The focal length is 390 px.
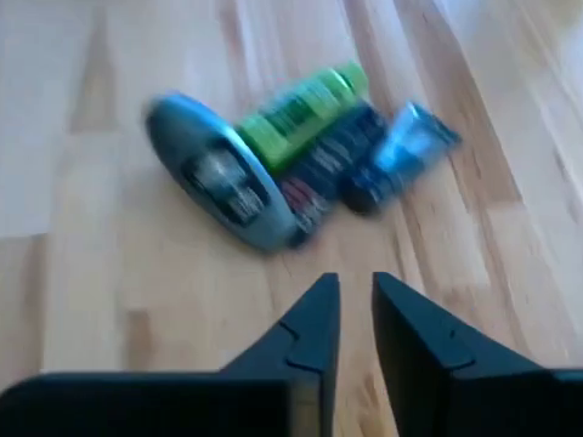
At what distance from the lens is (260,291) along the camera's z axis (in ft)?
0.768

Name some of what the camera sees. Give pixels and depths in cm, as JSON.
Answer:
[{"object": "grey tube", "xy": [221, 172], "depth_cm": 22.4}, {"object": "green bottle", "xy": [298, 111], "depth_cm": 25.4}, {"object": "blue tube", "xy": [403, 146], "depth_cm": 25.4}]

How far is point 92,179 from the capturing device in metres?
0.260

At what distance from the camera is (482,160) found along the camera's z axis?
0.886ft

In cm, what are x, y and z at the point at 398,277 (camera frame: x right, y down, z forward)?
(6.7, 3.6, 23.8)

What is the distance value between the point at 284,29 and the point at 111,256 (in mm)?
212

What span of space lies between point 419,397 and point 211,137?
0.189 m

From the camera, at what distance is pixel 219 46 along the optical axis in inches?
11.93

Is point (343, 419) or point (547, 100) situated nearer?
point (343, 419)

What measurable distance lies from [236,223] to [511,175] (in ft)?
0.639

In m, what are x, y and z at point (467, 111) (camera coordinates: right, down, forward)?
(0.133, -0.081, 0.286)

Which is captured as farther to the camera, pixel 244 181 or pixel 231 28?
pixel 231 28

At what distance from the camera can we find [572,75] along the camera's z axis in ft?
0.988

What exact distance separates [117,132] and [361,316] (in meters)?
0.201

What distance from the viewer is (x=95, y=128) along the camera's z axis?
0.274 metres

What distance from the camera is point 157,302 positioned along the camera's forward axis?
0.759ft

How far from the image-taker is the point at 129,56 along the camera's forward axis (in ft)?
0.977
